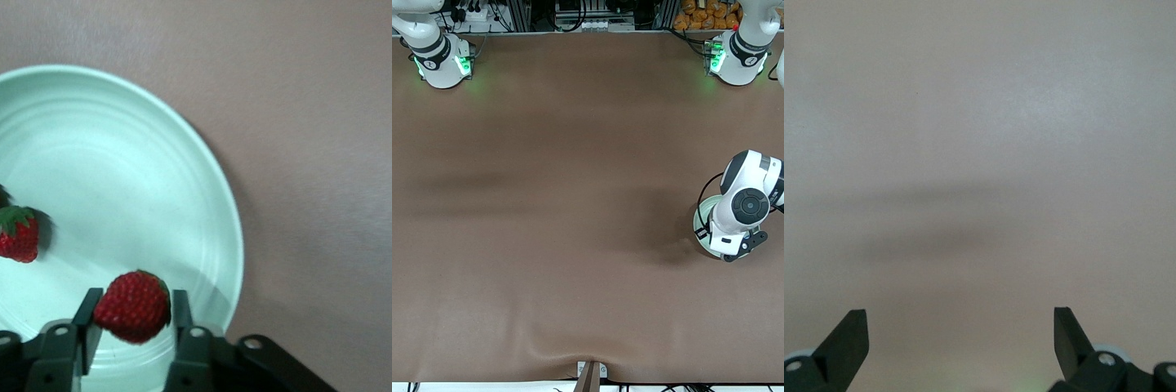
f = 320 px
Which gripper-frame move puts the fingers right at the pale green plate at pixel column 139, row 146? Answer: 0.0 cm to the right; 9.0 cm up; 2.2 cm forward
